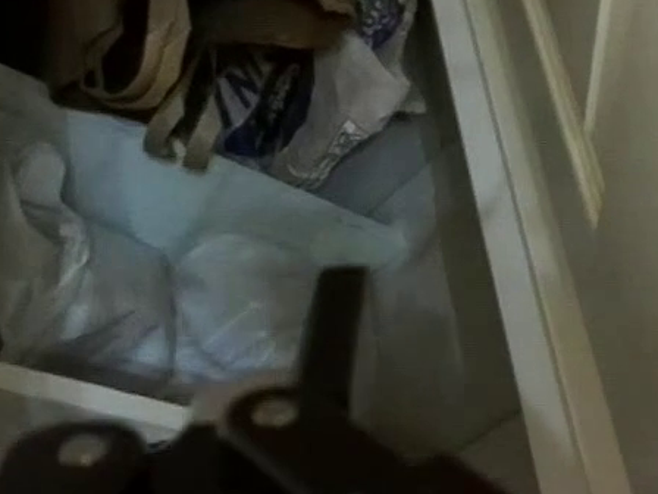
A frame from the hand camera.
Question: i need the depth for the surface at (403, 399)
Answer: 1107 mm

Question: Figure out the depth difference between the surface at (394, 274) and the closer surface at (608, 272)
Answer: 510 mm

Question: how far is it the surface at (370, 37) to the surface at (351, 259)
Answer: 254 mm

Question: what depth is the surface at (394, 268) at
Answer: 1192 mm

